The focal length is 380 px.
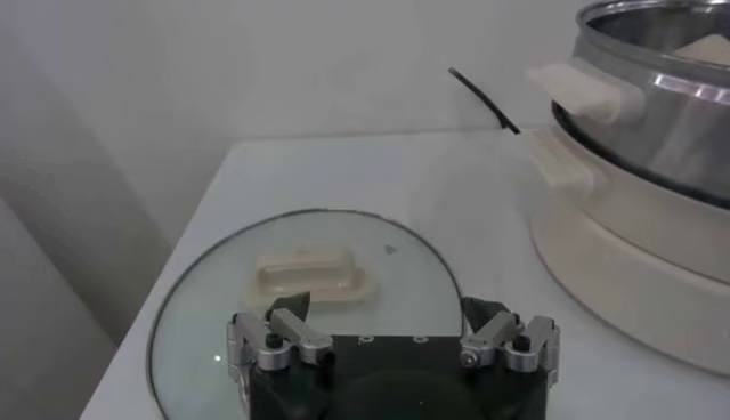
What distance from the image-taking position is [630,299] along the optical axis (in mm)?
303

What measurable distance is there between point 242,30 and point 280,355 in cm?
49.6

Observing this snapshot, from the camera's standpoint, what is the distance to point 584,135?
295 mm

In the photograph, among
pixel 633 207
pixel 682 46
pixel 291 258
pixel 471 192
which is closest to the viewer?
pixel 633 207

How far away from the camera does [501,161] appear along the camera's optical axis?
1.805ft

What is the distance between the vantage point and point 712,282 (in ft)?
0.84

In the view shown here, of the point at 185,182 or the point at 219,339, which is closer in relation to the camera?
the point at 219,339

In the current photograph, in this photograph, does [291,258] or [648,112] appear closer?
[648,112]

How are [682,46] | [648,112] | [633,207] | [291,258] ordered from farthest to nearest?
1. [682,46]
2. [291,258]
3. [633,207]
4. [648,112]

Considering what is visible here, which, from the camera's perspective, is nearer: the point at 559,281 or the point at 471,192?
the point at 559,281

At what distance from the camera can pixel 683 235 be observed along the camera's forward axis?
25.3 centimetres

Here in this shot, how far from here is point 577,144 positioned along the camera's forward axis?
29.5 centimetres

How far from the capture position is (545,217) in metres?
0.38

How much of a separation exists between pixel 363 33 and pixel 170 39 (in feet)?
0.88

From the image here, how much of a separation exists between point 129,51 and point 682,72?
0.62m

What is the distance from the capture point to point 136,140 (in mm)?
605

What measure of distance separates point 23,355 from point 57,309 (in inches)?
2.97

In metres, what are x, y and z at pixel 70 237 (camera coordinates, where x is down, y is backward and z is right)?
(0.051, -0.721, -0.577)

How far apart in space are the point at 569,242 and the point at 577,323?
7.4 centimetres

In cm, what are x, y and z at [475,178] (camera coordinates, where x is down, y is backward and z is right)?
(-4.6, -51.8, 14.9)

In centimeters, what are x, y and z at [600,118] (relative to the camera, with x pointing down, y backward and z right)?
(-6.2, -24.8, 15.6)

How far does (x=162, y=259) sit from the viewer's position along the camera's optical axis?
30.03 inches

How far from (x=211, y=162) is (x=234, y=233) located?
0.25 meters
